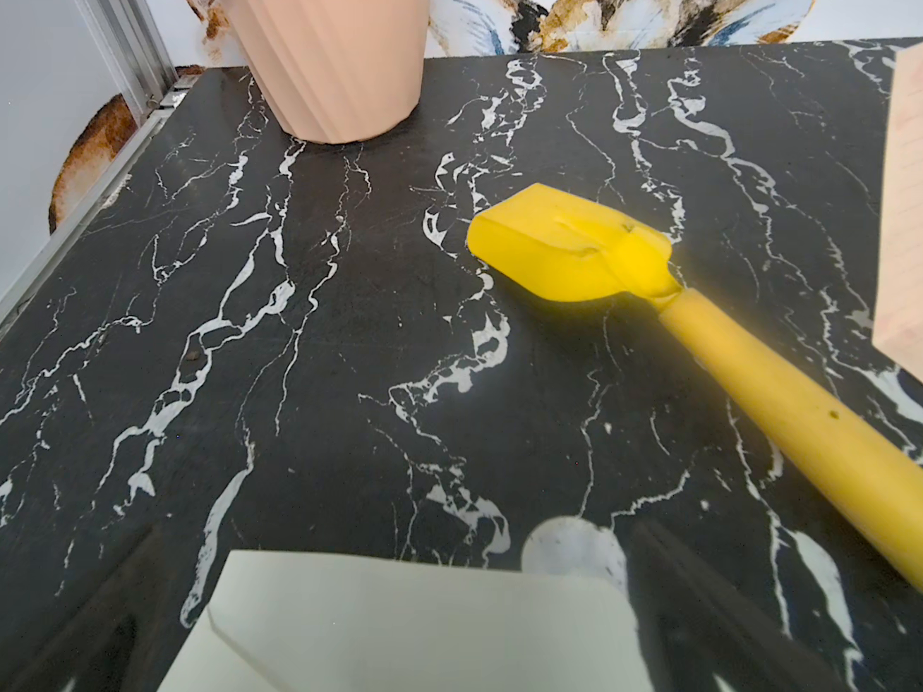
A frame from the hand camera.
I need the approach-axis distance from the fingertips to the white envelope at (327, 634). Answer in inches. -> 0.9
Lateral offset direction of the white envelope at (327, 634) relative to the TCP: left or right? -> left
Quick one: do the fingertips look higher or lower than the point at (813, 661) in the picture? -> higher
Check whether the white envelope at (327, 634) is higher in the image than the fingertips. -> no
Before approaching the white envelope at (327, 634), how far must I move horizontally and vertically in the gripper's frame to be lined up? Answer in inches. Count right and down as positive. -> [-0.9, 2.7]
